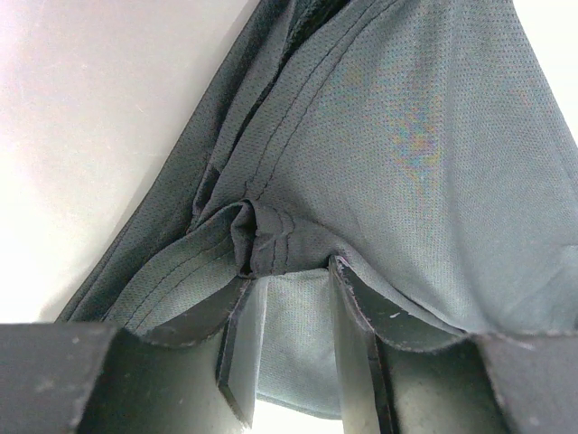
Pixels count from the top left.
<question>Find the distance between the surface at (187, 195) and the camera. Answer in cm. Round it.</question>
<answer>Roughly 12 centimetres.</answer>
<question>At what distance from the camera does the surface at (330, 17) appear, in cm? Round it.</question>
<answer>10 centimetres or so.</answer>
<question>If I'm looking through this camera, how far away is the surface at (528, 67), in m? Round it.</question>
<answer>Depth: 0.13 metres.</answer>
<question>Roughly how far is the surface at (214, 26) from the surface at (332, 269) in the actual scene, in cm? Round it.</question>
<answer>Best guess: 9 centimetres.</answer>
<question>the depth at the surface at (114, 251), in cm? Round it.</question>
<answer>I'd estimate 12 centimetres.</answer>
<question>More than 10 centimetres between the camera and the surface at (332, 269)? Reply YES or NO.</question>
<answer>YES.</answer>
